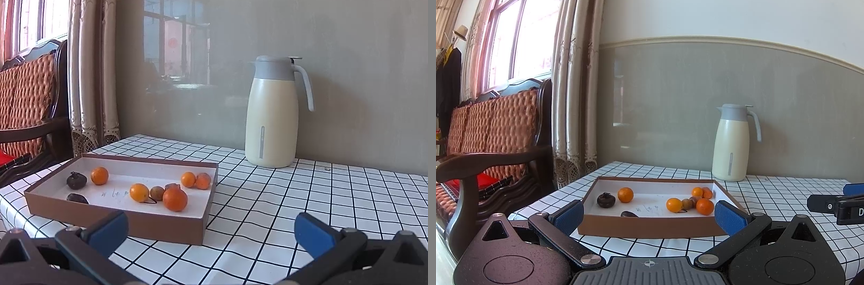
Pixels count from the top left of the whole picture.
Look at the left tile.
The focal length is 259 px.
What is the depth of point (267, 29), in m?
0.660
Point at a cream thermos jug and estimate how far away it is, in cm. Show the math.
Position in the image: (272, 114)
Edge pixels: (274, 168), (286, 56)
Span in the image = sqrt((286 - 274)^2 + (168 - 56)^2) = 113 px
Real span: about 27.1 cm
Depth = focal length * real span / span in the image = 259 * 27.1 / 113 = 62.1 cm
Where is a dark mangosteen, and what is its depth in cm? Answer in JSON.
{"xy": [75, 180], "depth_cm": 47.8}
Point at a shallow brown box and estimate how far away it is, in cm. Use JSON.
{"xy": [155, 225], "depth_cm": 34.6}
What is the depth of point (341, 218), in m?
0.404
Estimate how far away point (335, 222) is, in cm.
39.6
